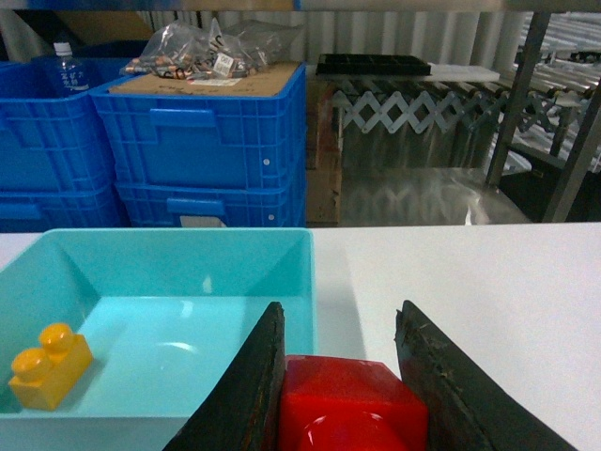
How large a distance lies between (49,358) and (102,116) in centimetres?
42.0

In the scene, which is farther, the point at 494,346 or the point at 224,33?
the point at 224,33

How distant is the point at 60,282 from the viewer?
44.3cm

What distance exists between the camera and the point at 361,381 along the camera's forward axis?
8.0 centimetres

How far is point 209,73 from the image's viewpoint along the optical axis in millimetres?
760

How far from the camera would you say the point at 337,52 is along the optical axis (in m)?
1.948

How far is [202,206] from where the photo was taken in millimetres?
660

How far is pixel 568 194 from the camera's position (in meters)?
1.002

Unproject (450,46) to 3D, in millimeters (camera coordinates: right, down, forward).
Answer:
(744, -973, 1929)

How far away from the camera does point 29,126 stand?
583 mm

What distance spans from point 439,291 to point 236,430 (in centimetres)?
48.6

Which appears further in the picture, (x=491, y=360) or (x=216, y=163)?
(x=216, y=163)

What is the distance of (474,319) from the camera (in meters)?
0.464

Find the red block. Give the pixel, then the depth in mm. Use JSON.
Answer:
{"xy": [347, 407], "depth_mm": 73}

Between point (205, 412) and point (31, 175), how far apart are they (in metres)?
0.726

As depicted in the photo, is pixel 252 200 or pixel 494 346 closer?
pixel 494 346

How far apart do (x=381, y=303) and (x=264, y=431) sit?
1.405 ft

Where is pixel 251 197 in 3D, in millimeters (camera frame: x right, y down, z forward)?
(-95, -65, 656)
